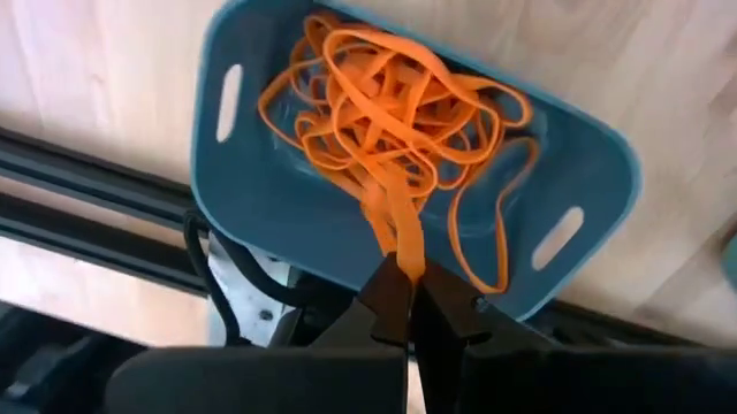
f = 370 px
The 3D distance between the point at (65, 114) and the point at (154, 312) comes to 161 mm.
Compared with the point at (265, 283), the point at (65, 114) is farther from the lens by 40 mm.
The vector from the point at (265, 283) to the point at (271, 240) has a length of 21 mm.
From where the picture was taken, the point at (629, 109) is about 165 mm away.
Looking at the point at (281, 39) and the point at (154, 312), the one further back is the point at (154, 312).
A string stretched from the point at (629, 109) to the point at (299, 225) would measure 160 mm.
The point at (271, 240) appears at a camera distance of 169 mm.
The point at (299, 225) is at a depth of 182 mm.
